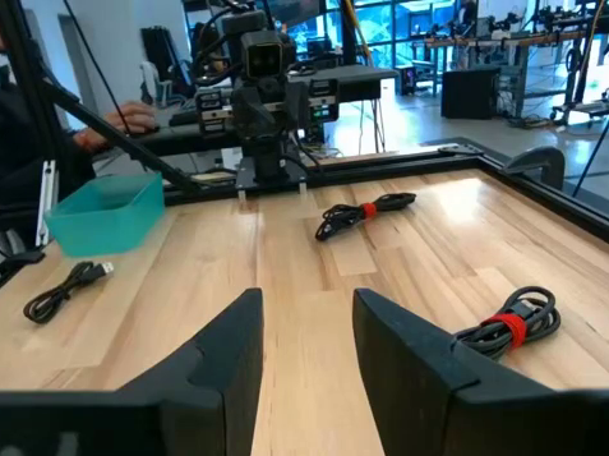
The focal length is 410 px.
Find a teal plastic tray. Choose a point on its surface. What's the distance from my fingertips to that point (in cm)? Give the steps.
Where the fingertips would meet: at (313, 303), depth ~ 10.9 cm
Teal plastic tray: at (102, 221), depth ~ 55.5 cm
Forward = object depth - fingertip depth = 55.5 - 10.9 = 44.6 cm
Right of the fingertips ~ -24.1 cm
Down from the fingertips ~ -3.4 cm
Distance = sqrt(forward**2 + right**2 + down**2) = sqrt(44.6**2 + (-24.1)**2 + (-3.4)**2) = 50.8 cm
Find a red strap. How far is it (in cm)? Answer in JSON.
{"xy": [513, 321], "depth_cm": 31.2}
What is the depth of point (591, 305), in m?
0.36
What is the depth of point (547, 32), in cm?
388.2
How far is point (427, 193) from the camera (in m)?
0.65
